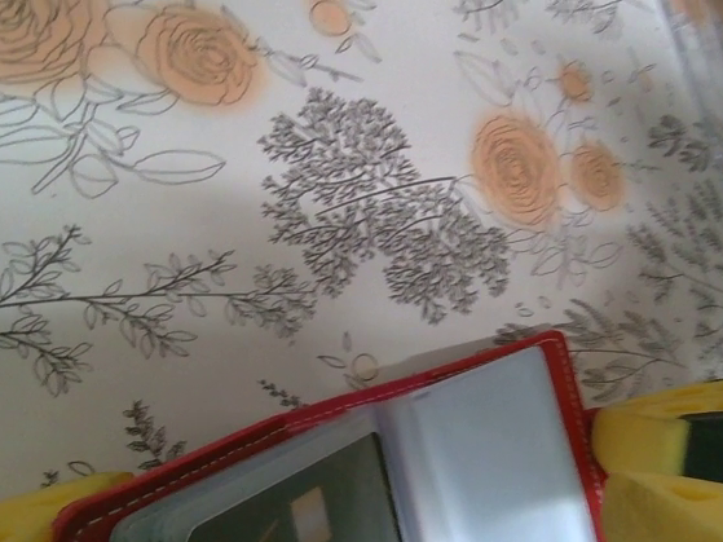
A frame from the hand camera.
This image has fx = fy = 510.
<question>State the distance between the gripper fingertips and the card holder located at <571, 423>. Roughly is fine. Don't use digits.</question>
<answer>Nine centimetres</answer>
